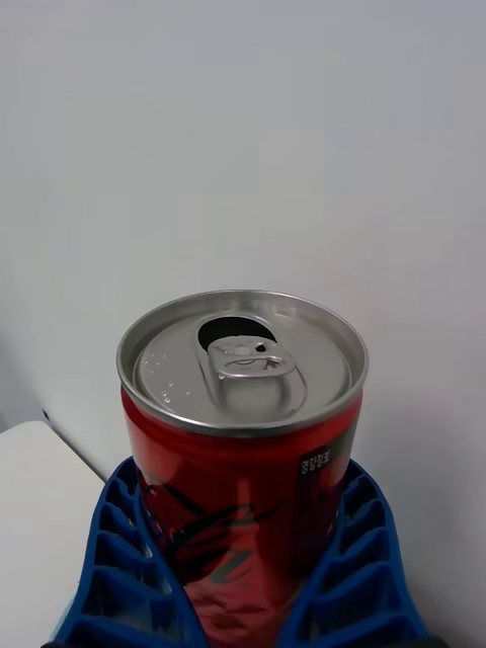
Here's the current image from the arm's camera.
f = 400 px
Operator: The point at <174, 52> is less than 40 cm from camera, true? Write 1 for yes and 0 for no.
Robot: 1
